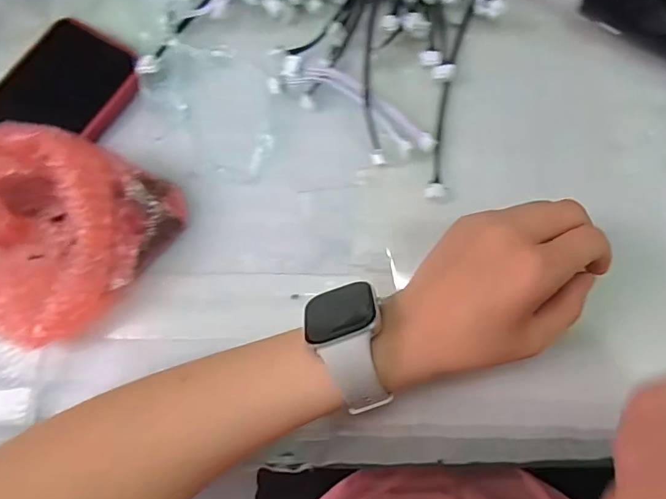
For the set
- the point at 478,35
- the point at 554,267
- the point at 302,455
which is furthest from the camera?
the point at 478,35

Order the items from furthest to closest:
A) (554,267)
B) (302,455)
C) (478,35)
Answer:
(478,35) > (302,455) > (554,267)

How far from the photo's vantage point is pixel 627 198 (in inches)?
11.29

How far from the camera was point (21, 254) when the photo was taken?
318mm

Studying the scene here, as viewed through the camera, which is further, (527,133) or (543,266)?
(527,133)

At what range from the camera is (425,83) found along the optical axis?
0.322 metres

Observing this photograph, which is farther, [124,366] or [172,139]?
[172,139]

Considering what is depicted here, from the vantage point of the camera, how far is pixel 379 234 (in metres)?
0.306

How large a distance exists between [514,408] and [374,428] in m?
0.085

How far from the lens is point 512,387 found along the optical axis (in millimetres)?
270

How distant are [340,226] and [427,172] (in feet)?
0.224

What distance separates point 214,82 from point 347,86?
0.092 m

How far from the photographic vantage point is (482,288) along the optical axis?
8.68 inches

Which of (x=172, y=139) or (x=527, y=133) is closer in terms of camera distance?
(x=527, y=133)

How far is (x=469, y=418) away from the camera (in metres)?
0.274

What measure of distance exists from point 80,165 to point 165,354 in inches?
4.69

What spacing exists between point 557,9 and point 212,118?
259mm

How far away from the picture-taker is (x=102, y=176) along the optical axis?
302 millimetres

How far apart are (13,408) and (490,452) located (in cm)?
28.4

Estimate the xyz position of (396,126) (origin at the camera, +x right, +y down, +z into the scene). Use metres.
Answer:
(0.044, -0.084, 0.311)

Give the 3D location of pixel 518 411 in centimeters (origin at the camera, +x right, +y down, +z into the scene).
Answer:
(11.1, 9.7, 26.6)

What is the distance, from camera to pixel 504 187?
0.302m

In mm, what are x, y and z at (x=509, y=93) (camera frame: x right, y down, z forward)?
(125, -110, 309)
